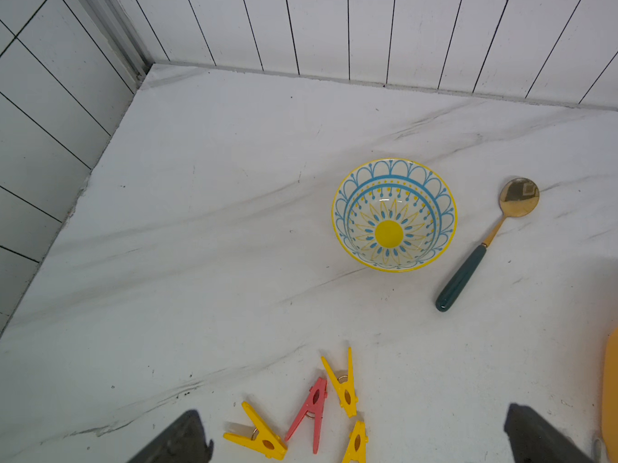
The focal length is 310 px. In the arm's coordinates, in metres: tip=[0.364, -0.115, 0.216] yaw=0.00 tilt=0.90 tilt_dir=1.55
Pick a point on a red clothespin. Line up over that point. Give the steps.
Red clothespin: at (314, 405)
Where the gripper would land: (339, 404)
Error right in the image ≈ -0.023 m
Error up in the image ≈ 0.000 m
Image right, in the arm's axes = (cos(yaw), sin(yaw)) = (cos(0.00), sin(0.00)) = (1.000, 0.000)
Image up, in the arm's axes = (-sin(yaw), cos(yaw)) = (0.000, 1.000)
Move = error right × image right + error up × image up = -0.023 × (1.000, 0.000) + 0.000 × (0.000, 1.000) = (-0.023, 0.000) m
Goal = tip + move = (0.364, -0.115) + (-0.023, 0.000) = (0.341, -0.115) m
Distance to move = √((-0.023)² + 0.000²) = 0.023 m
Already lined up (within 0.02 m)? 0.023 ≥ 0.02, so no
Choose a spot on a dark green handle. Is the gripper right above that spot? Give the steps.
Dark green handle: at (463, 274)
Where the gripper would land: (339, 404)
Error right in the image ≈ 0.126 m
Error up in the image ≈ 0.113 m
Image right, in the arm's axes = (cos(yaw), sin(yaw)) = (cos(0.00), sin(0.00)) = (1.000, 0.000)
Image up, in the arm's axes = (-sin(yaw), cos(yaw)) = (0.000, 1.000)
Move = error right × image right + error up × image up = 0.126 × (1.000, 0.000) + 0.113 × (0.000, 1.000) = (0.126, 0.113) m
Goal = tip + move = (0.364, -0.115) + (0.126, 0.113) = (0.490, -0.002) m
Distance to move = √(0.126² + 0.113²) = 0.169 m
Lined up (within 0.02 m)? 0.169 ≥ 0.02, so no
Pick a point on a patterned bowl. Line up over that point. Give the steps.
Patterned bowl: at (393, 212)
Where the gripper would land: (339, 404)
Error right in the image ≈ 0.060 m
Error up in the image ≈ 0.183 m
Image right, in the arm's axes = (cos(yaw), sin(yaw)) = (cos(0.00), sin(0.00)) = (1.000, 0.000)
Image up, in the arm's axes = (-sin(yaw), cos(yaw)) = (0.000, 1.000)
Move = error right × image right + error up × image up = 0.060 × (1.000, 0.000) + 0.183 × (0.000, 1.000) = (0.060, 0.183) m
Goal = tip + move = (0.364, -0.115) + (0.060, 0.183) = (0.424, 0.068) m
Distance to move = √(0.060² + 0.183²) = 0.193 m
Already lined up (within 0.02 m)? 0.193 ≥ 0.02, so no
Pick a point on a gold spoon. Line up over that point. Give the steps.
Gold spoon: at (521, 194)
Where the gripper would land: (339, 404)
Error right in the image ≈ 0.202 m
Error up in the image ≈ 0.199 m
Image right, in the arm's axes = (cos(yaw), sin(yaw)) = (cos(0.00), sin(0.00)) = (1.000, 0.000)
Image up, in the arm's axes = (-sin(yaw), cos(yaw)) = (0.000, 1.000)
Move = error right × image right + error up × image up = 0.202 × (1.000, 0.000) + 0.199 × (0.000, 1.000) = (0.202, 0.199) m
Goal = tip + move = (0.364, -0.115) + (0.202, 0.199) = (0.566, 0.084) m
Distance to move = √(0.202² + 0.199²) = 0.284 m
Already lined up (within 0.02 m)? 0.284 ≥ 0.02, so no
